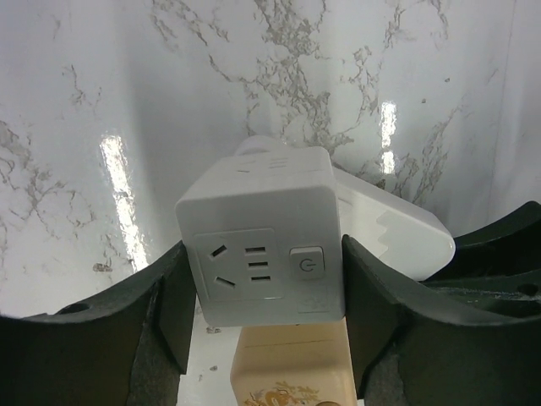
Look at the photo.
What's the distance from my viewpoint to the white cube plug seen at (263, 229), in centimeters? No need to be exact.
I'd say 12 centimeters.
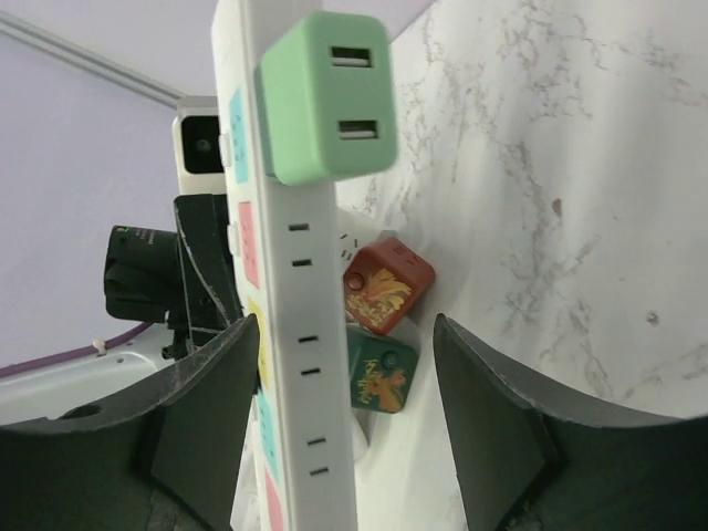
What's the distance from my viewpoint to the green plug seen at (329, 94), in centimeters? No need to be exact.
I'd say 11 centimeters.
